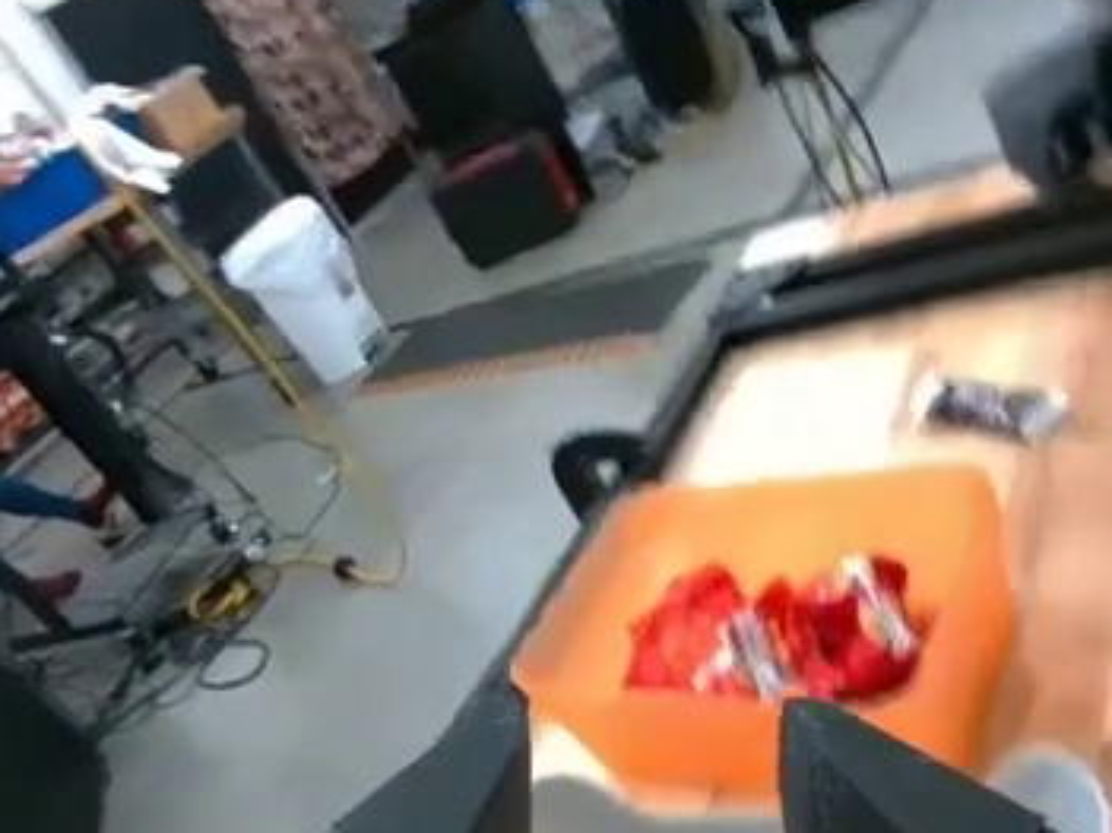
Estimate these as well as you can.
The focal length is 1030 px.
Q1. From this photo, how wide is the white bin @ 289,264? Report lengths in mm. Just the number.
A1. 406

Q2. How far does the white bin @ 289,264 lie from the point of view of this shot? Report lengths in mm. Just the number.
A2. 3904

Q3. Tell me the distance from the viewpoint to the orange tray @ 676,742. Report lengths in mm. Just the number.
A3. 399

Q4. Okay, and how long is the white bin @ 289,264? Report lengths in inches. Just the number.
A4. 25.9

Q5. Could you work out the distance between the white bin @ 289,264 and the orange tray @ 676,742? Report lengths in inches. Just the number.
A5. 152.0

